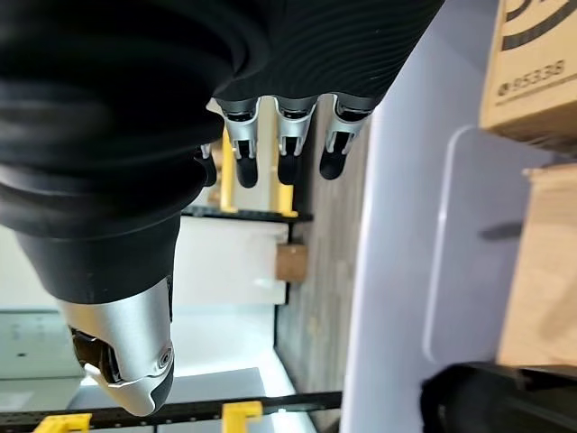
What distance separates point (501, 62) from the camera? 8.0 inches.
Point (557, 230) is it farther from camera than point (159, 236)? Yes.
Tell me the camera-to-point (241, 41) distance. 2.2 inches.
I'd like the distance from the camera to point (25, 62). 1.5 inches.
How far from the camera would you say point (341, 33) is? 2.6 inches.
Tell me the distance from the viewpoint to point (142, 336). 2.9 inches.
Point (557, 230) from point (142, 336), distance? 10.8 inches.
